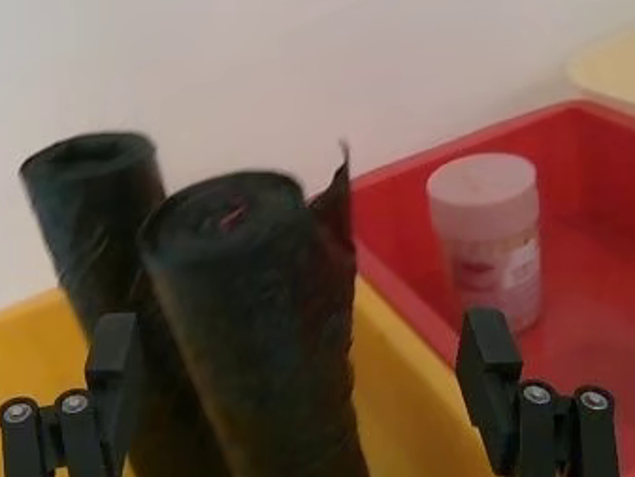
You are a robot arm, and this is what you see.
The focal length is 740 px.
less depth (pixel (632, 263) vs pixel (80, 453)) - pixel (80, 453)
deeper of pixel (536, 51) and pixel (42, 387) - pixel (536, 51)
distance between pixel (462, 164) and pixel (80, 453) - 29 cm
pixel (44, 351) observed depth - 40 cm
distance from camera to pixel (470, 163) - 39 cm
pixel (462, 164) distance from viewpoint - 39 cm
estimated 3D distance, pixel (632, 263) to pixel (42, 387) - 34 cm
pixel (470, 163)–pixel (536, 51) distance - 19 cm
